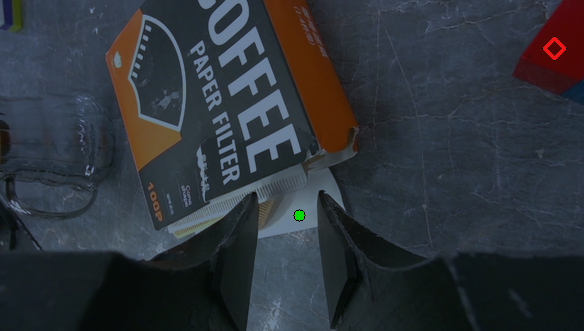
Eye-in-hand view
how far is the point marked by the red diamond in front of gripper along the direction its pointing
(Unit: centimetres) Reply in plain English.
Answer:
The gripper's remaining advance to be level with the point marked by the red diamond is 1.1 cm.
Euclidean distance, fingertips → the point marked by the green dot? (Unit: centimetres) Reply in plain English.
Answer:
Measured at the fingertips, my distance to the point marked by the green dot is 4.4 cm.
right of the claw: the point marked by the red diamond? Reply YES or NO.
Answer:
YES
